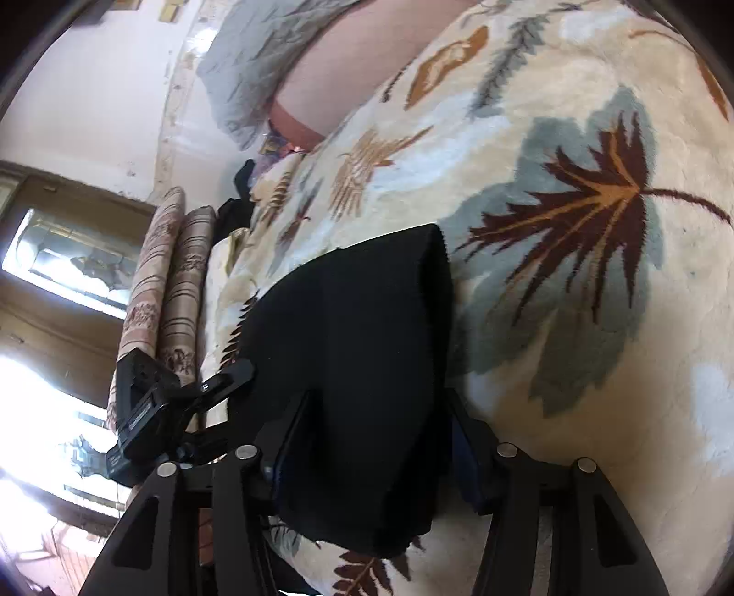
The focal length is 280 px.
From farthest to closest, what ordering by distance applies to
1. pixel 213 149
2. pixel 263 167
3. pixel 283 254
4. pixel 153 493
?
pixel 213 149
pixel 263 167
pixel 283 254
pixel 153 493

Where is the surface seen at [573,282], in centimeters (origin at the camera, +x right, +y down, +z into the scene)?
(7.7, -1.6, 8.6)

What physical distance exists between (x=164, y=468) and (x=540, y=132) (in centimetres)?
21.8

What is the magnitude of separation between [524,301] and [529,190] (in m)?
0.057

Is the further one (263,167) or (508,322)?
(263,167)

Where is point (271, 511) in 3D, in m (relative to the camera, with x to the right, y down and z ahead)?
(-0.027, 0.052, 0.064)

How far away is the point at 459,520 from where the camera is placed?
0.090 meters

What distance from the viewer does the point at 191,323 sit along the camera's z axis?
578 mm

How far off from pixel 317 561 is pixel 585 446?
18.2cm

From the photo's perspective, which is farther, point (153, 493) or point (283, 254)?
point (283, 254)

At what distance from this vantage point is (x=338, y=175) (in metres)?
0.323

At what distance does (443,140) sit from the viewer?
0.563ft

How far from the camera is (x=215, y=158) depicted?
89.8 centimetres

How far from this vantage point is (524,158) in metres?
0.113

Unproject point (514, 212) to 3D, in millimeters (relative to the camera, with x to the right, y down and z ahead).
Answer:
(69, -54, 115)

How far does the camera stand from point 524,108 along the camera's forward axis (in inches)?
4.53

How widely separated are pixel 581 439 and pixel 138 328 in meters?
0.690

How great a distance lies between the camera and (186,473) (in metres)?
0.066

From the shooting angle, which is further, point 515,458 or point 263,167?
point 263,167

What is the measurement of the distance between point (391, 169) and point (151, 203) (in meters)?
1.480

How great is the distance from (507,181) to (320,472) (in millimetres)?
164

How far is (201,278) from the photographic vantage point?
647 millimetres

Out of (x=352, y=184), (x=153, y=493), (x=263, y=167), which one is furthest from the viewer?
(x=263, y=167)
